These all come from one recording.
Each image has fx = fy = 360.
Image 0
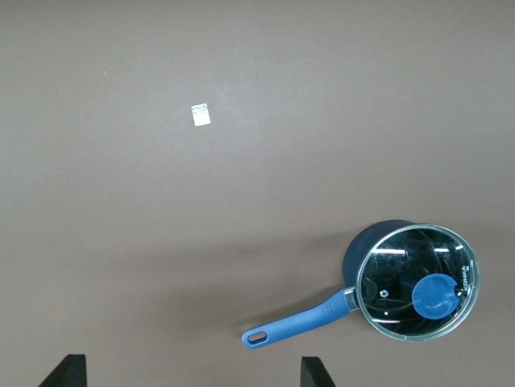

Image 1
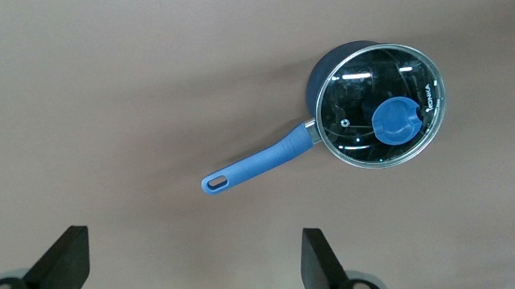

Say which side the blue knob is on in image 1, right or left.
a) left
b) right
b)

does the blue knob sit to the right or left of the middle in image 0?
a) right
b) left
a)

